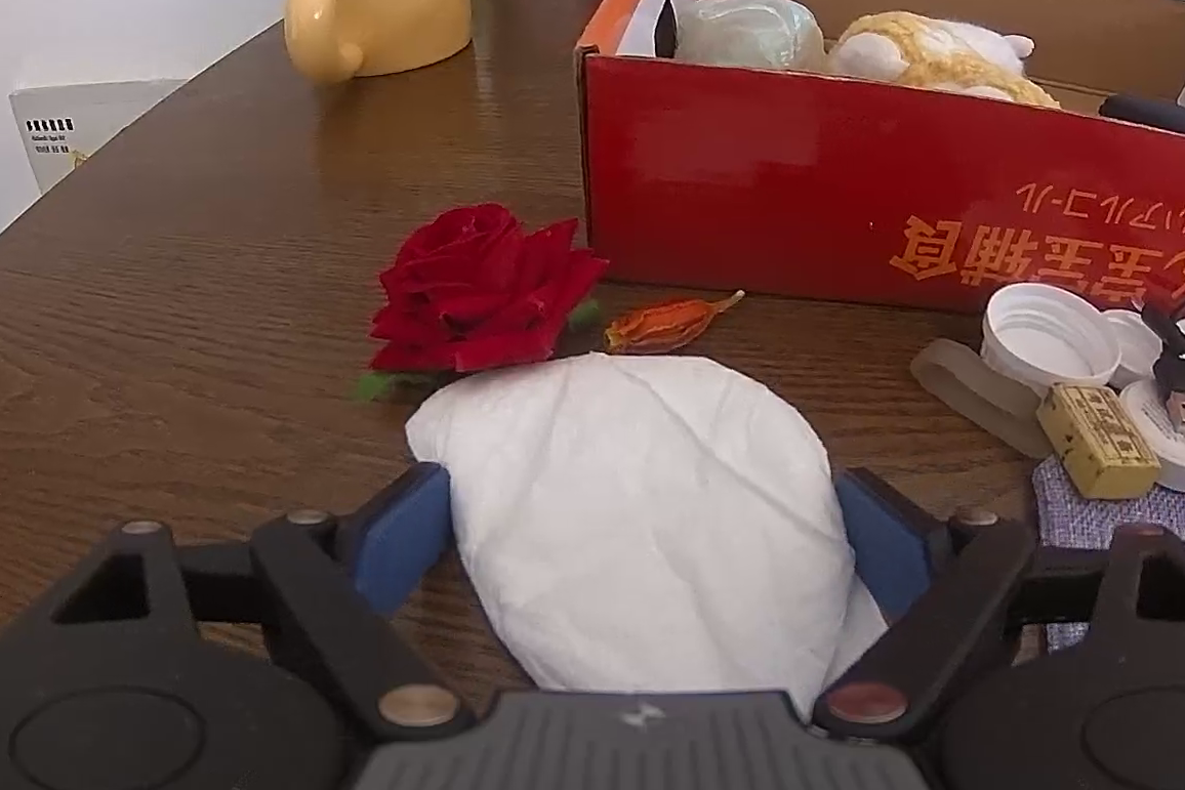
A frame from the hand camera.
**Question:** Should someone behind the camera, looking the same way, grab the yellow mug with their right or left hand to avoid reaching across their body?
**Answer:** Left

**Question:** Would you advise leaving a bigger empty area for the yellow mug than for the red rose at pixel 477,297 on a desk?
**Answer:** Yes

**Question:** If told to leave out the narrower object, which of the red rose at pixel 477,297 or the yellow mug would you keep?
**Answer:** The yellow mug

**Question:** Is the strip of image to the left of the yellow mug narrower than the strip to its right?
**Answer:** Yes

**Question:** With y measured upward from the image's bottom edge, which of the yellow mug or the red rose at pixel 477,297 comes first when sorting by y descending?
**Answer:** The yellow mug

